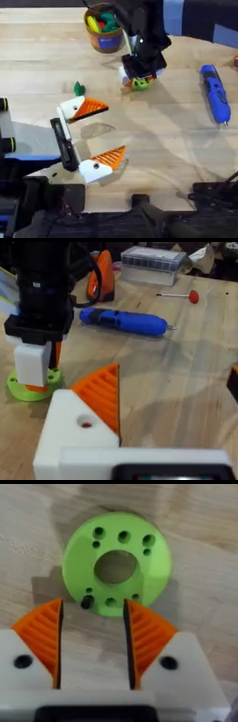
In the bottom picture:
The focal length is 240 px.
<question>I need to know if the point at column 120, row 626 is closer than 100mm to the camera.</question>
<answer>nope</answer>
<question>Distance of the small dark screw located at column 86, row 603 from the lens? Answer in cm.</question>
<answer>20.0</answer>
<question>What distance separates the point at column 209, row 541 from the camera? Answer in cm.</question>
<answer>21.5</answer>
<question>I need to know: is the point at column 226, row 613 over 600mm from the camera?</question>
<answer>nope</answer>
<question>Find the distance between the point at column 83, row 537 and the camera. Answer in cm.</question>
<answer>17.9</answer>
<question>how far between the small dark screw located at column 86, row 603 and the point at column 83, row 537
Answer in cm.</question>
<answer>5.4</answer>
